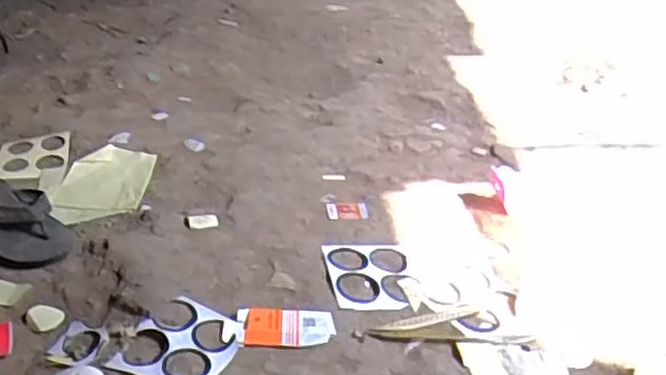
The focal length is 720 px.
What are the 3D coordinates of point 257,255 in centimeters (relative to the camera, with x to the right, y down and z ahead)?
(-10.8, 9.7, 101.7)

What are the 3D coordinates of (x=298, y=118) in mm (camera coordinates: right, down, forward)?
(-69, -138, 1431)

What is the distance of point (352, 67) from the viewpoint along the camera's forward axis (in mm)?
1694

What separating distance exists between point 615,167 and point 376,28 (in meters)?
0.76

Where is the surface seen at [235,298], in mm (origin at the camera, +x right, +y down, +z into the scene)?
(-128, 146, 942)

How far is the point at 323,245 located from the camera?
1042 mm

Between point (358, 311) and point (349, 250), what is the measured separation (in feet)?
0.42

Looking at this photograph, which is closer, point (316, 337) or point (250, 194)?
point (316, 337)

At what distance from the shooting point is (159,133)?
1340 mm

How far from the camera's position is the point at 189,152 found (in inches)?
50.24

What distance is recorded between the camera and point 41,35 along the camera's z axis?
1.80 m

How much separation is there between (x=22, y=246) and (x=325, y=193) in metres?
0.48

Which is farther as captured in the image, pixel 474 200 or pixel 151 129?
pixel 151 129

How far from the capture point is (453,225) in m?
1.16

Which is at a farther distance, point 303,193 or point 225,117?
point 225,117

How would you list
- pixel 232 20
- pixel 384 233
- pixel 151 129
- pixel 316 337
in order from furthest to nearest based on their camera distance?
pixel 232 20 → pixel 151 129 → pixel 384 233 → pixel 316 337

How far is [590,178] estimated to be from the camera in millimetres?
1321

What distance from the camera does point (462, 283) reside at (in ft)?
3.35

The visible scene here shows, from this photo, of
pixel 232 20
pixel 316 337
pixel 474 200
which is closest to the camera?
pixel 316 337

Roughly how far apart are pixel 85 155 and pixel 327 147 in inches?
17.43

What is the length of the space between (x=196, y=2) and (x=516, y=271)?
4.420 ft

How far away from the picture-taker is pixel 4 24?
1859mm

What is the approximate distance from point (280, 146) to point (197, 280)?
399mm
